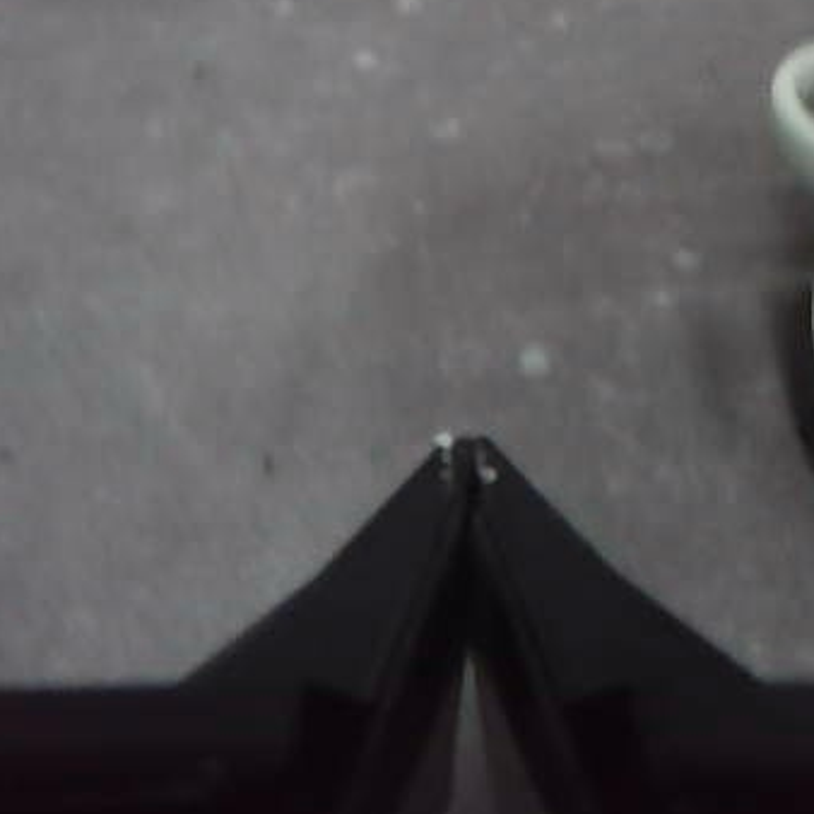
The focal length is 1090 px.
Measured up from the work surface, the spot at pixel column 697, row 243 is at 0mm.
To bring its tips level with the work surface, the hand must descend 119mm.
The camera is 217mm above the work surface.
